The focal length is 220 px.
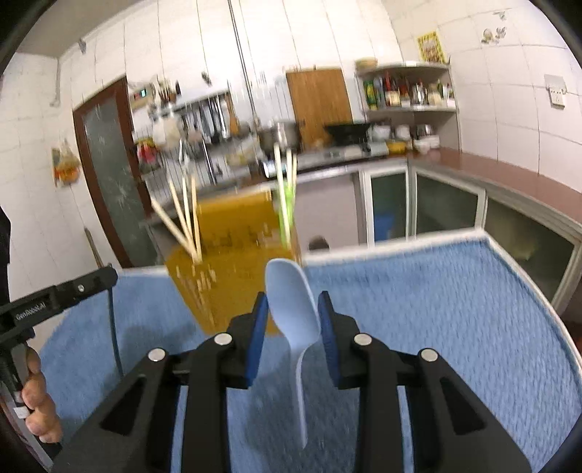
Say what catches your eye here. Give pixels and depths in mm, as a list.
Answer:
- pale blue spoon (293, 309): 118 mm
- holder (232, 269): 225 mm

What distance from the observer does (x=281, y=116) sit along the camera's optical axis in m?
1.430

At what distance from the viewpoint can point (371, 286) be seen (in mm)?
317

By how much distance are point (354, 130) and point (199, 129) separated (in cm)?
101.9

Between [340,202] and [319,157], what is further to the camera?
[340,202]

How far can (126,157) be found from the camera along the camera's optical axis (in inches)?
52.65

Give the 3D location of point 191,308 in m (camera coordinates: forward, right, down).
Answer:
(0.261, -0.130, 0.090)

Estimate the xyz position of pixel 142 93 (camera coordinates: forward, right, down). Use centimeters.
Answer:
(111.6, -110.0, -107.6)

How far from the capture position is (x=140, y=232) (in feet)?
5.323

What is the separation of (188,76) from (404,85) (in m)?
1.601

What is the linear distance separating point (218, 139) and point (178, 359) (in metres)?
1.487

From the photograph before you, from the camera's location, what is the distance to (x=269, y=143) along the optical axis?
116.2 cm

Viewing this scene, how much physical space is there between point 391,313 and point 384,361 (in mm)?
230

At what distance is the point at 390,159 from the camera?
43.57 inches

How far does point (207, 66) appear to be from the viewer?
1.168m

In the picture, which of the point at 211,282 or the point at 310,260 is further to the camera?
the point at 310,260

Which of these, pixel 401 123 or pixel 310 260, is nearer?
pixel 310 260

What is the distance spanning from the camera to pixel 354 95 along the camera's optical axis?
1427 mm
